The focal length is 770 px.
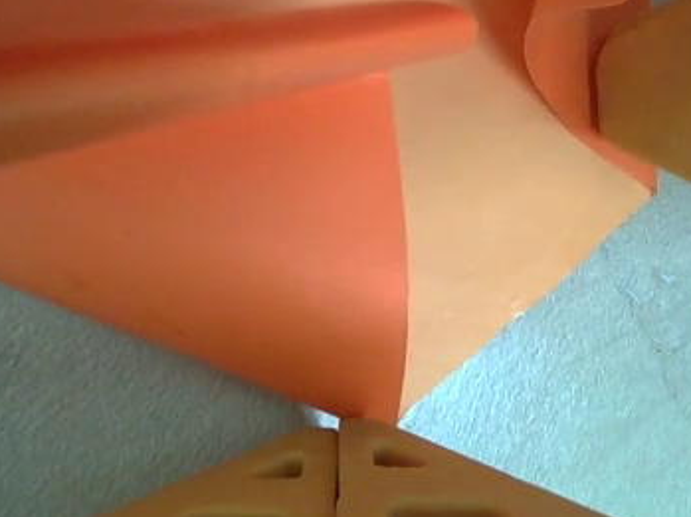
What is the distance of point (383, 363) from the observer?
0.101 meters

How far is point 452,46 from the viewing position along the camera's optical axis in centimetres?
10.3

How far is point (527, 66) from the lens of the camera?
0.109 meters

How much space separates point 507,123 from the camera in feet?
0.357

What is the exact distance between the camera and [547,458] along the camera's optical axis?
11.7 cm

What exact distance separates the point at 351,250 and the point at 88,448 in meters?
0.038

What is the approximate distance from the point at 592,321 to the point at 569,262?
0.034ft

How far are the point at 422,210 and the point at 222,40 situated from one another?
0.035m

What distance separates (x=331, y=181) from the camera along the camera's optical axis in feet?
0.316

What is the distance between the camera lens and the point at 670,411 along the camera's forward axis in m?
0.129

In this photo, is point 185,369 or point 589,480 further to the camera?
point 589,480

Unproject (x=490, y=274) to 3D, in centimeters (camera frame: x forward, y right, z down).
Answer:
(11.0, 2.0, 0.2)

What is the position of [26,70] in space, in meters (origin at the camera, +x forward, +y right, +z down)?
(0.078, -0.033, -0.019)

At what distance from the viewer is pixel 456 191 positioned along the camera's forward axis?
0.347 ft

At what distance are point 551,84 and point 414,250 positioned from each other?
0.033 m

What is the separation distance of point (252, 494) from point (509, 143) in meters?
0.060

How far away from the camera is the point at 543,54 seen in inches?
4.29

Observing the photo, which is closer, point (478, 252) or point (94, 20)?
point (94, 20)

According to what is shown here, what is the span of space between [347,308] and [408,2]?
41 mm

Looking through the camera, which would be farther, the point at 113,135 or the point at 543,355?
the point at 543,355

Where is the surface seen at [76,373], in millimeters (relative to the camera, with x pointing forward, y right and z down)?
(84, -29, 12)
